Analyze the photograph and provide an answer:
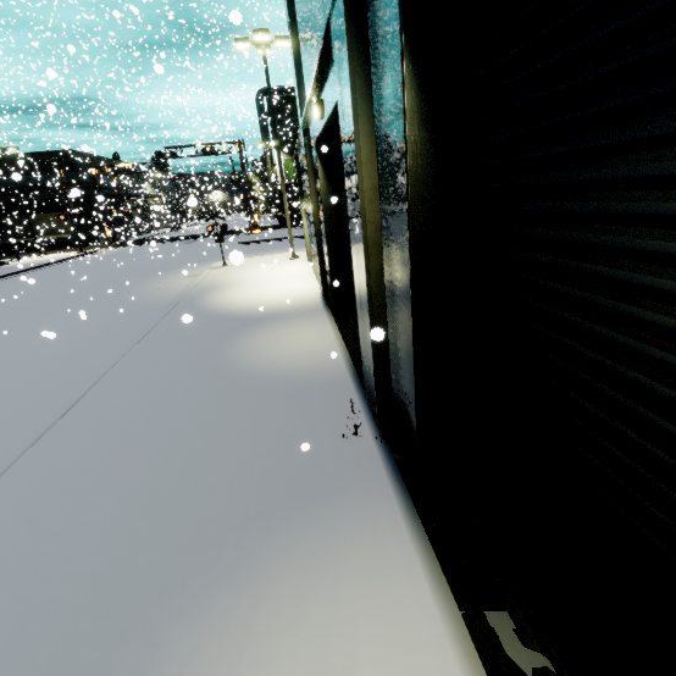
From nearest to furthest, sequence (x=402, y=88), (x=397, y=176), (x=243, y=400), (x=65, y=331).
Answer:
(x=402, y=88) → (x=397, y=176) → (x=243, y=400) → (x=65, y=331)

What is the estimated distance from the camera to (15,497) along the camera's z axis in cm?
483

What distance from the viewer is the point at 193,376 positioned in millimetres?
7692

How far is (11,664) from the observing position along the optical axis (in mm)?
2971

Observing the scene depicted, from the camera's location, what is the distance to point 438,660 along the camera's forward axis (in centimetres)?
262

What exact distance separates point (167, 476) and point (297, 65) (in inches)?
421

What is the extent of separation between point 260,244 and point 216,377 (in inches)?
1082

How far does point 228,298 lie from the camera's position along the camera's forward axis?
45.6 ft

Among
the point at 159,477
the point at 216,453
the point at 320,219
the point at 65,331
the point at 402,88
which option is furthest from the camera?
the point at 65,331

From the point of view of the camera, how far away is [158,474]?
4.92m

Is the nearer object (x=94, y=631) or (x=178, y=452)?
(x=94, y=631)

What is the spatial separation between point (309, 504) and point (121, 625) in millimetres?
1796

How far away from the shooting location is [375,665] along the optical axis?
2633mm

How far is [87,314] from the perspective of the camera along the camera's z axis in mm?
15055

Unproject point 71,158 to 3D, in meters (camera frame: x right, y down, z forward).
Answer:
(-31.32, -21.17, 47.44)

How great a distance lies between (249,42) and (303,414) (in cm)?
1917

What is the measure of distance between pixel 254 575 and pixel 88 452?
11.6 feet

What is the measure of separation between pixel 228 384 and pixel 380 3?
19.1 feet

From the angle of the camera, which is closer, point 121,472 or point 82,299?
point 121,472

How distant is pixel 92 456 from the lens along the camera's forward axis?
5449 millimetres

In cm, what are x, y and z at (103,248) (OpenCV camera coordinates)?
(-2510, -958, 4295)

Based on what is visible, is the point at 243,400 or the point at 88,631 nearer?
the point at 88,631

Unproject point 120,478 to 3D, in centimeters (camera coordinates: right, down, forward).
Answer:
(-269, 174, 493)
